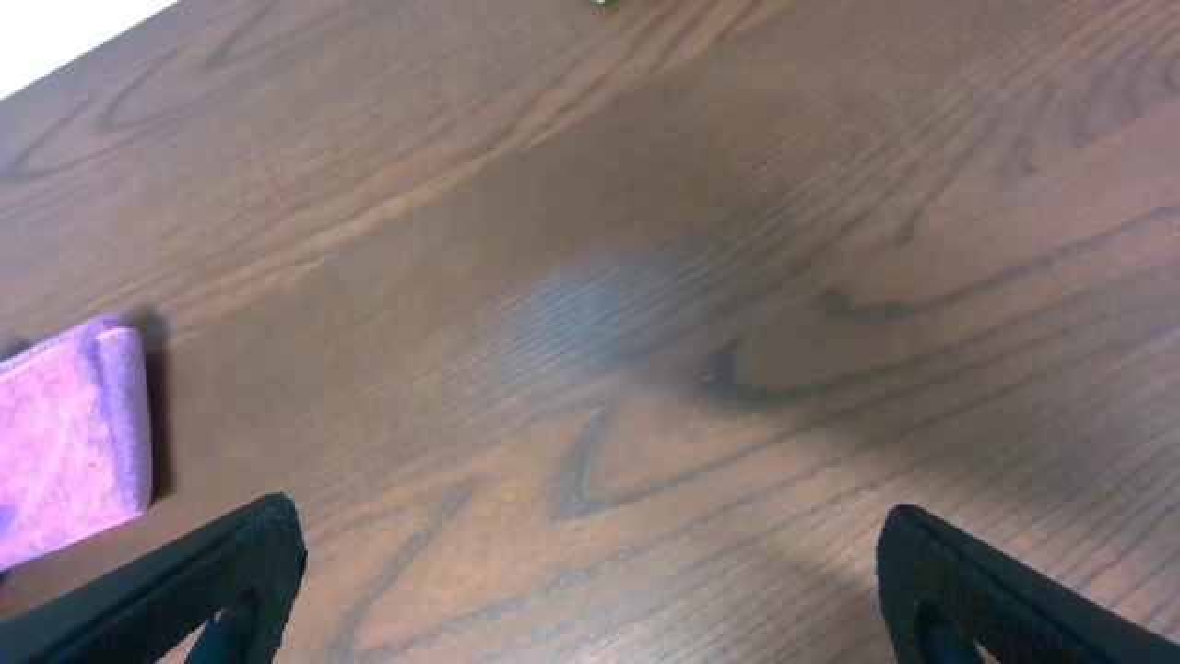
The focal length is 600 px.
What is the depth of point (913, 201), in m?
0.319
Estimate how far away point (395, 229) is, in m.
0.387
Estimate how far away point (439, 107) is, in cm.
41.7
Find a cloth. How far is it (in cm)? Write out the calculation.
Pixel: (76, 434)
Edges: (75, 327), (75, 541)
Size in pixels = 541 - 327 = 214 px
Actual size ≈ 12.9 cm
Depth = focal length * actual size / size in pixels = 600 * 12.9 / 214 = 36.2 cm
